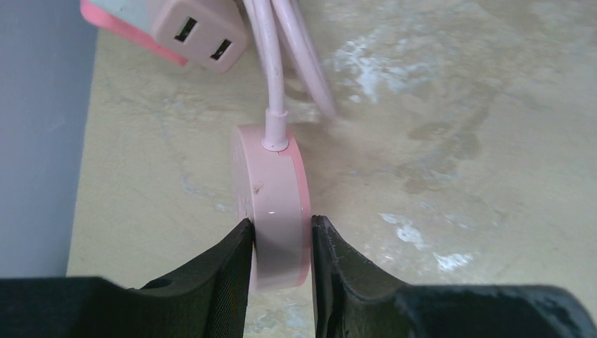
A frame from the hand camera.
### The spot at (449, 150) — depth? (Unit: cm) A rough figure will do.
21 centimetres.

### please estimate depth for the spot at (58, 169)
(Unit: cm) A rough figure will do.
27 centimetres.

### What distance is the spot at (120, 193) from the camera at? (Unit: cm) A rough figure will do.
27 centimetres.

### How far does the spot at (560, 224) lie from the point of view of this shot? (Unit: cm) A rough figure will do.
20 centimetres.

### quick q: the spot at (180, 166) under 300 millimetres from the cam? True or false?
True.

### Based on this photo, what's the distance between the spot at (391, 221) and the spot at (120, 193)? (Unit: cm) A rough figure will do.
24 centimetres.

